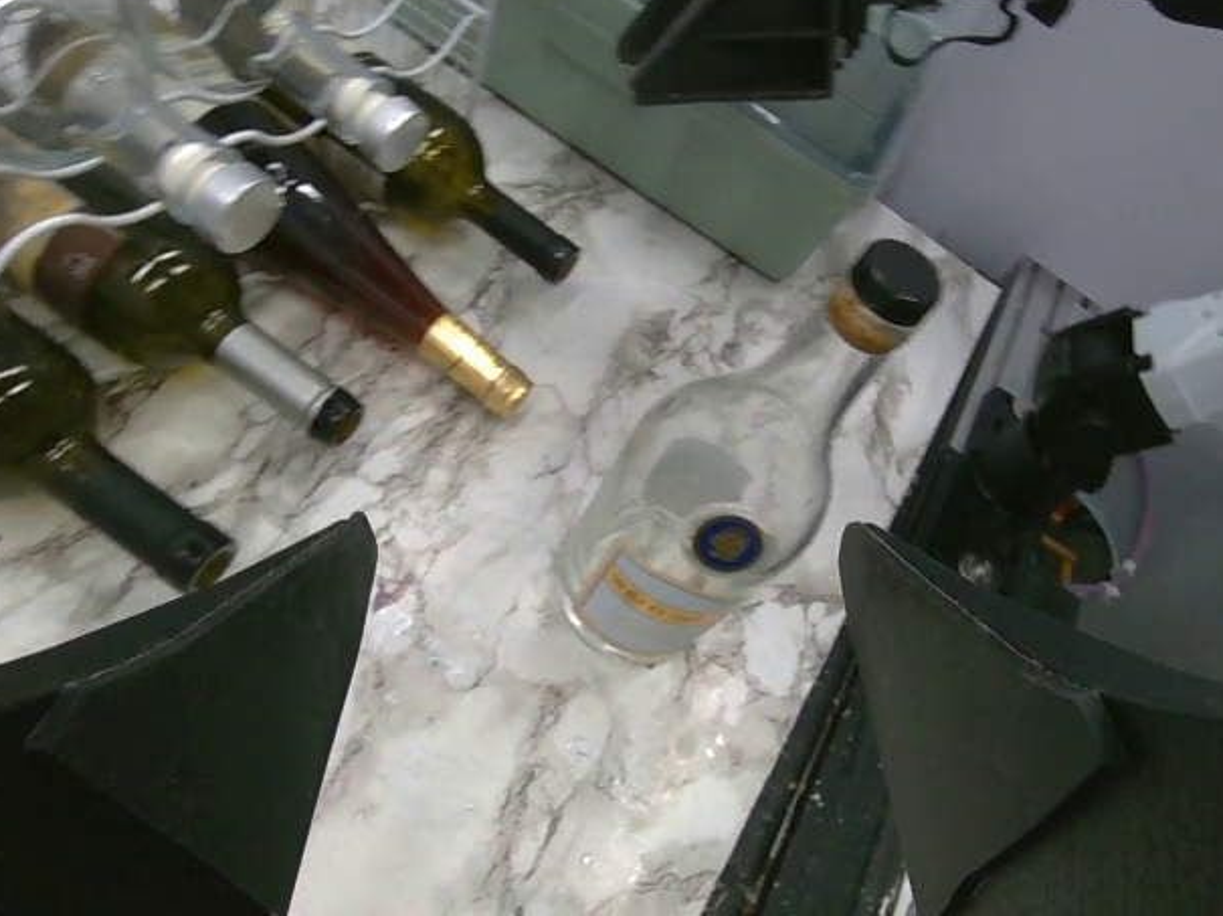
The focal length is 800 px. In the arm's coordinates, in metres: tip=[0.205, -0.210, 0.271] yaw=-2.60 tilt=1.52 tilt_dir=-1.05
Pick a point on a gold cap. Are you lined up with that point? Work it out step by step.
Gold cap: at (453, 348)
Going straight down, the gripper lands at: (438, 817)
Gap right in the picture: about -0.030 m
Gap up in the picture: about 0.231 m
Picture right, in the arm's axes = (cos(yaw), sin(yaw)) = (cos(-2.60), sin(-2.60)) = (-0.857, -0.516)
Picture up, in the arm's axes = (-sin(yaw), cos(yaw)) = (0.516, -0.857)
Move = gap right * picture right + gap up * picture up = -0.030 * (-0.857, -0.516) + 0.231 * (0.516, -0.857) = (0.145, -0.182) m
New position = tip + move = (0.205, -0.210) + (0.145, -0.182) = (0.350, -0.392) m
Length of the move = sqrt(0.145^2 + (-0.182)^2) = 0.233 m
Lined up (within 0.02 m)? 0.233 >= 0.02, so no
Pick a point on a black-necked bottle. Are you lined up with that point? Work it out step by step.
Black-necked bottle: at (43, 405)
Going straight down, the gripper lands at: (438, 817)
Gap right in the picture: about -0.185 m
Gap up in the picture: about 0.127 m
Picture right, in the arm's axes = (cos(yaw), sin(yaw)) = (cos(-2.60), sin(-2.60)) = (-0.857, -0.516)
Picture up, in the arm's axes = (-sin(yaw), cos(yaw)) = (0.516, -0.857)
Move = gap right * picture right + gap up * picture up = -0.185 * (-0.857, -0.516) + 0.127 * (0.516, -0.857) = (0.224, -0.013) m
New position = tip + move = (0.205, -0.210) + (0.224, -0.013) = (0.429, -0.223) m
Length of the move = sqrt(0.224^2 + (-0.013)^2) = 0.224 m
Lined up (within 0.02 m)? 0.224 >= 0.02, so no
